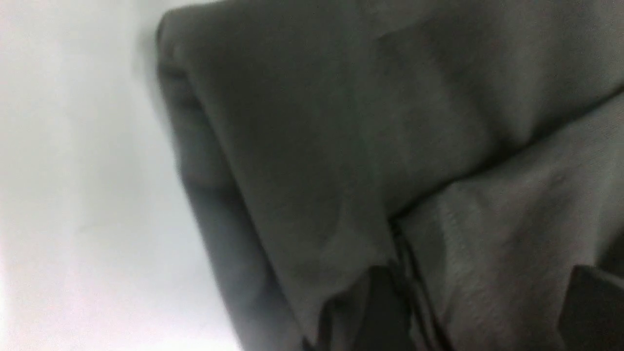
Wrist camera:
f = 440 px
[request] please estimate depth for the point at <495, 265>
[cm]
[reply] about 20.8 cm
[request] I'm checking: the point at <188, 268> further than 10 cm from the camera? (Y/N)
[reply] Y
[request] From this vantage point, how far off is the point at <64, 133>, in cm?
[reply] about 15.9 cm
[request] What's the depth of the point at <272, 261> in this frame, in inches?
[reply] about 7.2 in
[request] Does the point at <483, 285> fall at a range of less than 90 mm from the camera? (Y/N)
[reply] N
